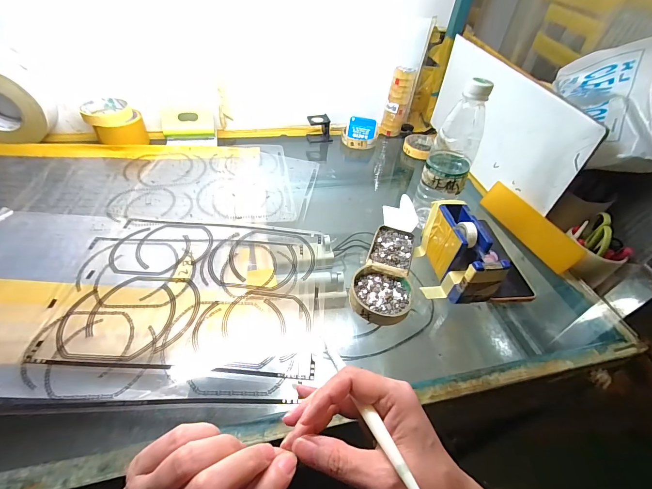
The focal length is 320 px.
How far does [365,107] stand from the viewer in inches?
32.59

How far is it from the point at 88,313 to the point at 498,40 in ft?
3.431

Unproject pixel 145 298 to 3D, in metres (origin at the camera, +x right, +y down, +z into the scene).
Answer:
(-0.218, 0.066, 0.382)

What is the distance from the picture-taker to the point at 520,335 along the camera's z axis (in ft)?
1.974

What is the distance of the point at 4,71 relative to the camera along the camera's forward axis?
0.567 metres

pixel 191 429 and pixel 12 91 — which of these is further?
pixel 12 91

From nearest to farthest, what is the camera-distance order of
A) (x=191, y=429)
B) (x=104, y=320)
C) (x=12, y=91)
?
(x=191, y=429)
(x=104, y=320)
(x=12, y=91)

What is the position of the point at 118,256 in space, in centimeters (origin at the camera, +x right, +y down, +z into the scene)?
(-28.1, 1.6, 42.8)

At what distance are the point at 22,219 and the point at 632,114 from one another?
2.876 feet

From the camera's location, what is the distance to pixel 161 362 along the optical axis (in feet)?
1.066

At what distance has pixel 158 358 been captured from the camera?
328 millimetres

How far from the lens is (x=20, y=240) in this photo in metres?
0.432

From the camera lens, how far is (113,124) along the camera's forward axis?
60.9 cm

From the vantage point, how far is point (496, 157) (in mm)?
611

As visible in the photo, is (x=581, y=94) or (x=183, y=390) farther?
(x=581, y=94)

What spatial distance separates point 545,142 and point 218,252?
21.03 inches

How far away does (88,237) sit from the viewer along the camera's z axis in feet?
1.461

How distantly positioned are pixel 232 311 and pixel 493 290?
32.6cm

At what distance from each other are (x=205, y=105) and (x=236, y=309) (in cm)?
48.8

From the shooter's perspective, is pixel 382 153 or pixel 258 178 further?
pixel 382 153

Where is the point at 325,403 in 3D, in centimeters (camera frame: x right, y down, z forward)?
(0.0, 10.5, 20.9)

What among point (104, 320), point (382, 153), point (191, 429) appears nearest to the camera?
point (191, 429)

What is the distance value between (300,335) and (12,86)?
0.656m
